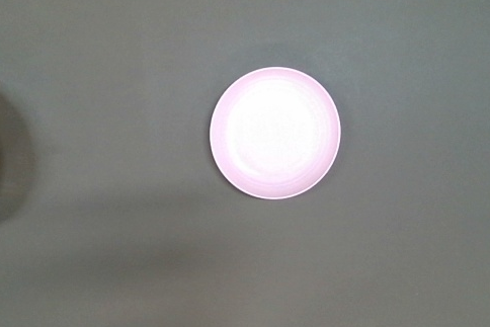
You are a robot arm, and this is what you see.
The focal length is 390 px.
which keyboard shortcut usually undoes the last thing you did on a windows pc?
ctrl+z
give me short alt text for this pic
pink plate on a plain grey surface
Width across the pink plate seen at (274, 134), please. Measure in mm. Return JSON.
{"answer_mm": 201}
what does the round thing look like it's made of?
it looks like it's made of smooth plastic.
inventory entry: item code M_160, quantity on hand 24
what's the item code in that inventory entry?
the item code is M_160.
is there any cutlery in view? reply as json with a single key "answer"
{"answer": "no"}
